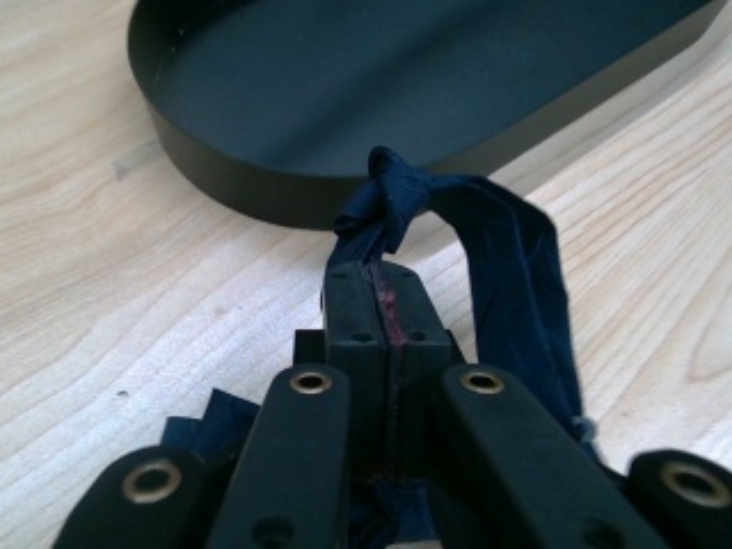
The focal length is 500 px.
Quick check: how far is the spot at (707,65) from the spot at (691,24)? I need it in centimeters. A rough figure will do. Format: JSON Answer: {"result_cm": 3}
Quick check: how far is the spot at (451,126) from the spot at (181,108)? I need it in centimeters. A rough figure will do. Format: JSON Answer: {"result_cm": 11}
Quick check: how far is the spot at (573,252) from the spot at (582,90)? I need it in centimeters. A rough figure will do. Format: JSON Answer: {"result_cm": 6}
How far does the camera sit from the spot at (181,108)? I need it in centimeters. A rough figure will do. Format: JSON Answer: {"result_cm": 20}
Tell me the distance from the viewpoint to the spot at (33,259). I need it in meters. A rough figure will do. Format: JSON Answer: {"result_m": 0.16}
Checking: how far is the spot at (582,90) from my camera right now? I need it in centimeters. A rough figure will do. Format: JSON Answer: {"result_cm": 19}
